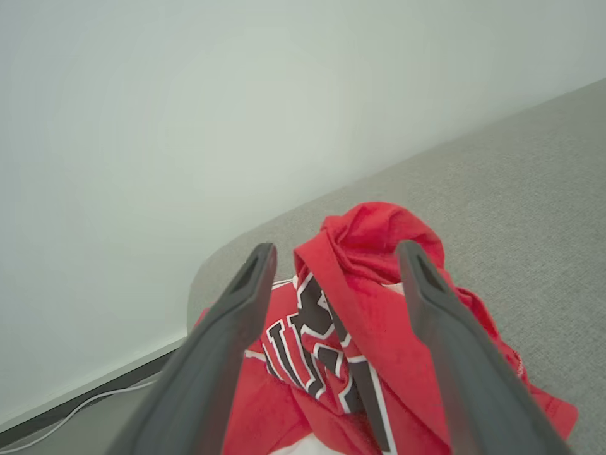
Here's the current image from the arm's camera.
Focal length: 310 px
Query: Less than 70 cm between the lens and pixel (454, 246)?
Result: Yes
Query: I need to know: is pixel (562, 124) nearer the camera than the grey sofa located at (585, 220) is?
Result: No
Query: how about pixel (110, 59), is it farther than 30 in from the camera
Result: No
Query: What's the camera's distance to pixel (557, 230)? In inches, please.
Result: Approx. 10.6 in
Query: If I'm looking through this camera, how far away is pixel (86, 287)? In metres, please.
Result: Approx. 0.564 m
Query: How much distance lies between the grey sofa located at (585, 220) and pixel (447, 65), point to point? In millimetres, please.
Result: Approx. 336 mm
